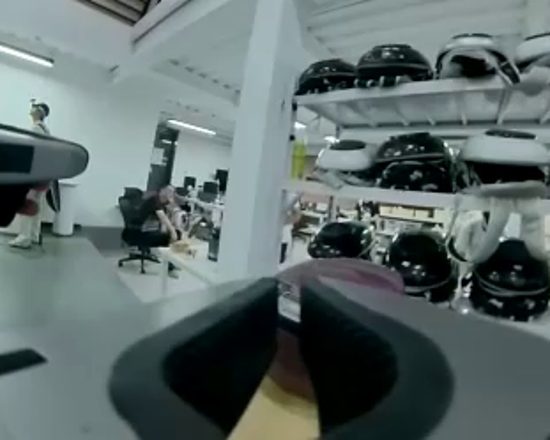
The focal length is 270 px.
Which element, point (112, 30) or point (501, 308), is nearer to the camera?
point (501, 308)

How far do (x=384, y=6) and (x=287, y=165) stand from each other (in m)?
1.554

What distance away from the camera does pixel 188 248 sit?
230.1cm

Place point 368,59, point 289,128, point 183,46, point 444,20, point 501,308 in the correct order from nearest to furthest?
1. point 501,308
2. point 368,59
3. point 289,128
4. point 444,20
5. point 183,46

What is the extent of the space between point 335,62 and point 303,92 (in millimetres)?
218

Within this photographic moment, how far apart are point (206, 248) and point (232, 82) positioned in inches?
97.37

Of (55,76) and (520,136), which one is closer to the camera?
(520,136)

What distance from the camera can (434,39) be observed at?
1744mm

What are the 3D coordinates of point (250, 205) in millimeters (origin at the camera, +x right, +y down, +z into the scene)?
(-116, -64, 1262)

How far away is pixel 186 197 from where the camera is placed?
5.669m

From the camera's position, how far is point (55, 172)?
16.0 centimetres

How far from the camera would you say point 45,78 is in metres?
2.788

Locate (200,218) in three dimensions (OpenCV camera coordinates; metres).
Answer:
(-1.650, -0.005, 5.971)

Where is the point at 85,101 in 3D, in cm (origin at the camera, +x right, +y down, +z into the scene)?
(-290.3, -160.2, 329.6)

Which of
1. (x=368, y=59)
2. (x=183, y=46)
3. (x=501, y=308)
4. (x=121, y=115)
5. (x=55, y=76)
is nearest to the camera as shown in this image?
(x=501, y=308)

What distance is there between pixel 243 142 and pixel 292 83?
40.4 centimetres

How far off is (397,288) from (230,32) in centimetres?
220.8

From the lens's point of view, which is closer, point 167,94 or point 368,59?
point 368,59

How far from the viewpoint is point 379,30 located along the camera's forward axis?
1814mm

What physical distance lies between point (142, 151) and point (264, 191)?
372.5cm

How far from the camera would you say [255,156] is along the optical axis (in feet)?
4.052

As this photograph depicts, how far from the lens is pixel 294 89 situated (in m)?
1.216

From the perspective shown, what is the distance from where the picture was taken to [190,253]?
2.205 meters
